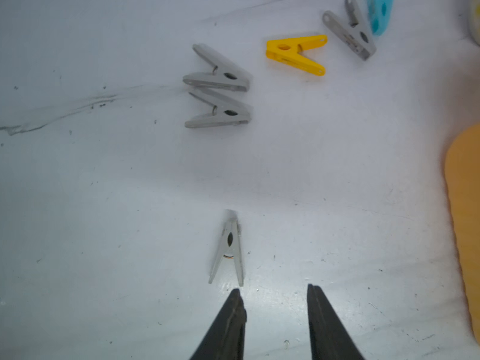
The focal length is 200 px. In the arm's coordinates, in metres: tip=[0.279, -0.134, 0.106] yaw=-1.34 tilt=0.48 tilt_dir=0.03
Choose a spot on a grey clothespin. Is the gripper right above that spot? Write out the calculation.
Grey clothespin: at (230, 246)
Spot straight below the gripper: (259, 238)
Gap right in the image ≈ -0.026 m
Gap up in the image ≈ -0.006 m
Image right, in the arm's axes = (cos(yaw), sin(yaw)) = (cos(-1.34), sin(-1.34)) = (0.229, -0.973)
Image up, in the arm's axes = (-sin(yaw), cos(yaw)) = (0.973, 0.229)
Move = gap right × image right + gap up × image up = -0.026 × (0.229, -0.973) + (-0.006) × (0.973, 0.229) = (-0.012, 0.024) m
Goal = tip + move = (0.279, -0.134) + (-0.012, 0.024) = (0.267, -0.110) m
Length of the move = √((-0.012)² + 0.024²) = 0.027 m
Lined up (within 0.02 m)? 0.027 ≥ 0.02, so no
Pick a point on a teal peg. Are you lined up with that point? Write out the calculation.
Teal peg: at (378, 15)
Spot straight below the gripper: (259, 238)
Gap right in the image ≈ 0.109 m
Gap up in the image ≈ 0.191 m
Image right, in the arm's axes = (cos(yaw), sin(yaw)) = (cos(-1.34), sin(-1.34)) = (0.229, -0.973)
Image up, in the arm's axes = (-sin(yaw), cos(yaw)) = (0.973, 0.229)
Move = gap right × image right + gap up × image up = 0.109 × (0.229, -0.973) + 0.191 × (0.973, 0.229) = (0.211, -0.062) m
Goal = tip + move = (0.279, -0.134) + (0.211, -0.062) = (0.490, -0.196) m
Length of the move = √(0.211² + (-0.062)²) = 0.220 m
Lined up (within 0.02 m)? 0.220 ≥ 0.02, so no
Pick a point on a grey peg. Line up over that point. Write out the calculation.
Grey peg: at (350, 31)
Spot straight below the gripper: (259, 238)
Gap right in the image ≈ 0.082 m
Gap up in the image ≈ 0.177 m
Image right, in the arm's axes = (cos(yaw), sin(yaw)) = (cos(-1.34), sin(-1.34)) = (0.229, -0.973)
Image up, in the arm's axes = (-sin(yaw), cos(yaw)) = (0.973, 0.229)
Move = gap right × image right + gap up × image up = 0.082 × (0.229, -0.973) + 0.177 × (0.973, 0.229) = (0.191, -0.039) m
Goal = tip + move = (0.279, -0.134) + (0.191, -0.039) = (0.470, -0.173) m
Length of the move = √(0.191² + (-0.039)²) = 0.195 m
Already lined up (within 0.02 m)? 0.195 ≥ 0.02, so no
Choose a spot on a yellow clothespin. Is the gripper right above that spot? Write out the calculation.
Yellow clothespin: at (297, 54)
Spot straight below the gripper: (259, 238)
Gap right in the image ≈ 0.033 m
Gap up in the image ≈ 0.154 m
Image right, in the arm's axes = (cos(yaw), sin(yaw)) = (cos(-1.34), sin(-1.34)) = (0.229, -0.973)
Image up, in the arm's axes = (-sin(yaw), cos(yaw)) = (0.973, 0.229)
Move = gap right × image right + gap up × image up = 0.033 × (0.229, -0.973) + 0.154 × (0.973, 0.229) = (0.157, 0.003) m
Goal = tip + move = (0.279, -0.134) + (0.157, 0.003) = (0.436, -0.131) m
Length of the move = √(0.157² + 0.003²) = 0.157 m
Lined up (within 0.02 m)? 0.157 ≥ 0.02, so no
